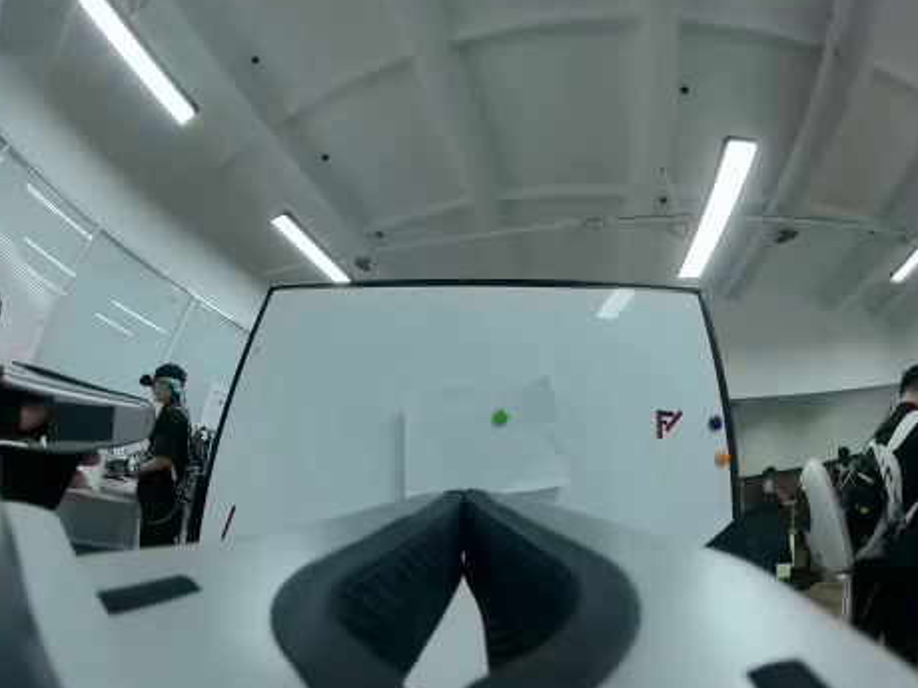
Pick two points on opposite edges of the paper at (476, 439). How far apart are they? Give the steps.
Physical size ≈ 30.5 cm
Endpoints: (405, 448), (557, 431)
Size in pixels = sqrt((557 - 405)^2 + (448 - 431)^2) = 153 px
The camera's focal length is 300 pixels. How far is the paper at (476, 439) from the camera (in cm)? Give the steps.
Distance from the camera = focal length * physical size / size in pixels = 300 * 30.5 / 153 = 59.8 cm
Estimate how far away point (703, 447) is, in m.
0.497
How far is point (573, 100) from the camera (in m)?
1.957
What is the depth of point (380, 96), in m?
2.107
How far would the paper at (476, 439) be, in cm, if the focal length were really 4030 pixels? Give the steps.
Distance from the camera = focal length * physical size / size in pixels = 4030 * 30.5 / 153 = 803.4 cm
